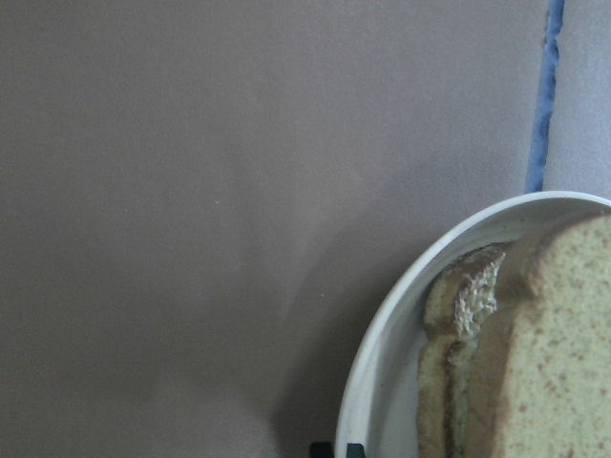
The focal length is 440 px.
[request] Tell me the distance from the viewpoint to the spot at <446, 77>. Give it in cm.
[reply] Approx. 19.5 cm.
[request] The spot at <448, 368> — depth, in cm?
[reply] Approx. 15.7 cm.
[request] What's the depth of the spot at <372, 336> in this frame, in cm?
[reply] Approx. 15.2 cm.
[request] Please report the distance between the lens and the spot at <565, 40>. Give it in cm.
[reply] Approx. 21.7 cm.
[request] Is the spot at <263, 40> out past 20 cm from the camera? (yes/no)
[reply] No.
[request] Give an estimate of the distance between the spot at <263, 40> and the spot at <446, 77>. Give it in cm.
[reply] Approx. 8.2 cm.
